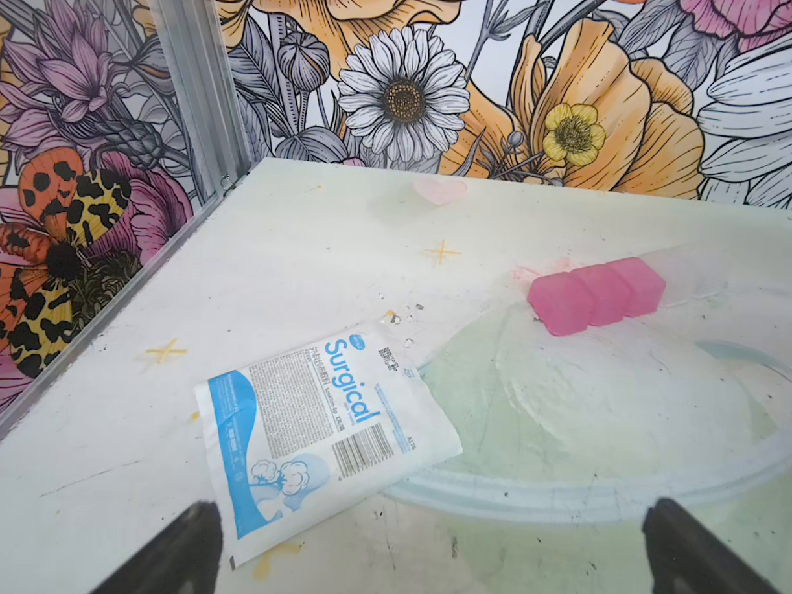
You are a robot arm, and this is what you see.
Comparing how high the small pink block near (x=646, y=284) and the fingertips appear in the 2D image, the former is higher.
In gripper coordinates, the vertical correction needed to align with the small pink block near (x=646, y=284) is 48 millimeters down.
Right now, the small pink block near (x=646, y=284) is 253 millimeters from the gripper tips.
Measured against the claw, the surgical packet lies left.
